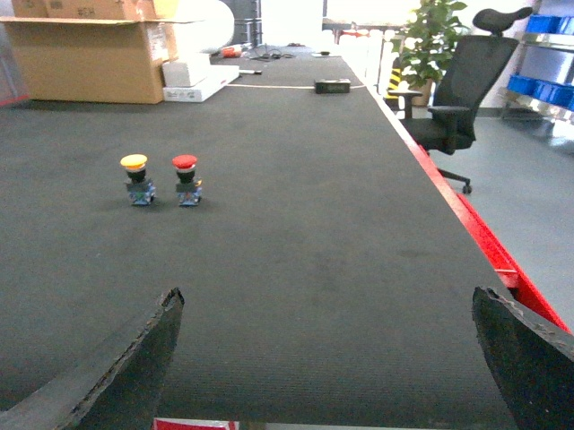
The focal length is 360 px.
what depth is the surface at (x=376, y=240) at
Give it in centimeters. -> 52.2 centimeters
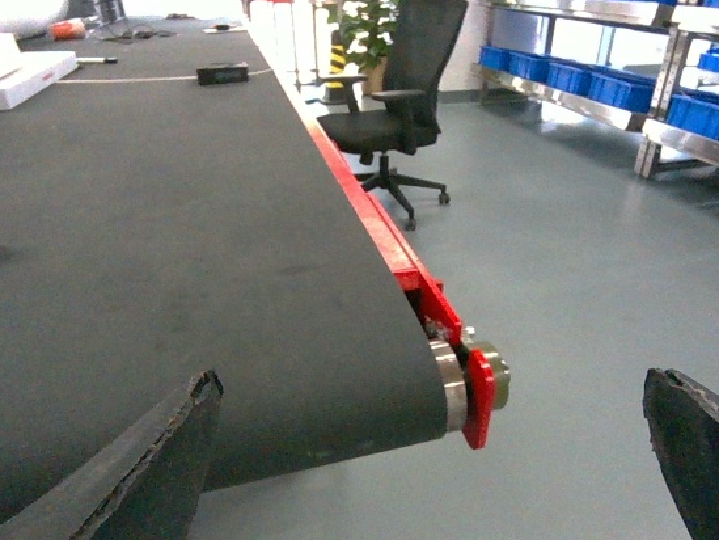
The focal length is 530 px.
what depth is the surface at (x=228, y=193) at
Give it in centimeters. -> 77.9 centimeters
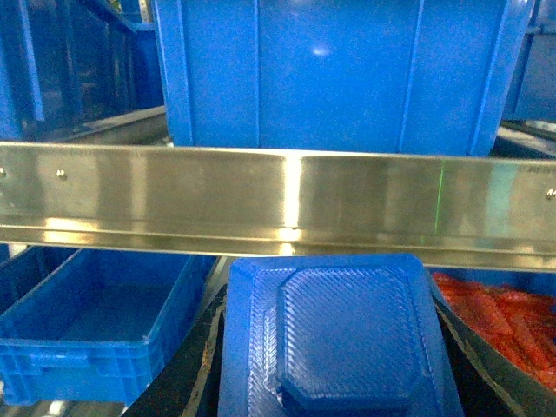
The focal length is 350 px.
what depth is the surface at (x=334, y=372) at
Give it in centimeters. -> 6.4 centimeters
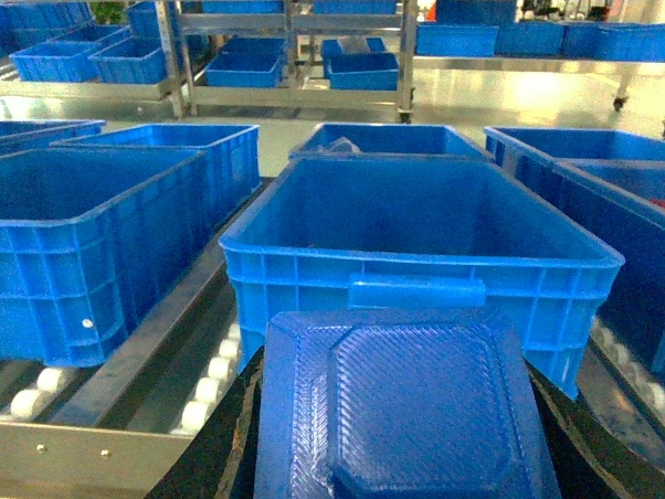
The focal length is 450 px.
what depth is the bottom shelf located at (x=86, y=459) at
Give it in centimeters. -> 37.9 centimeters
